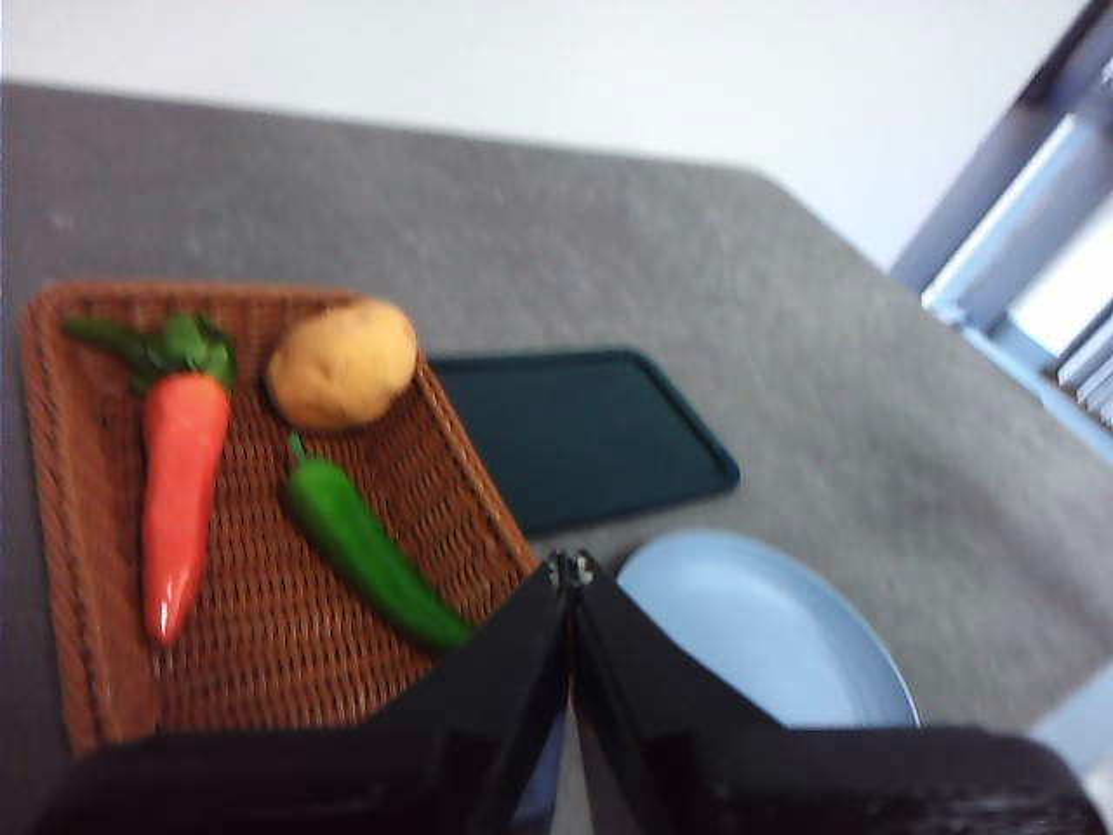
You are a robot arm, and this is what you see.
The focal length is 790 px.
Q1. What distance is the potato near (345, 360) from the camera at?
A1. 41.5 cm

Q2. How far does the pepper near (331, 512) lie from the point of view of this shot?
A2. 38.7 cm

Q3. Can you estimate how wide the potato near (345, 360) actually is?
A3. 8.3 cm

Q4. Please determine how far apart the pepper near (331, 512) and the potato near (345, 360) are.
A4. 8.1 cm

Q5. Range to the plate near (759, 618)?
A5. 51.0 cm

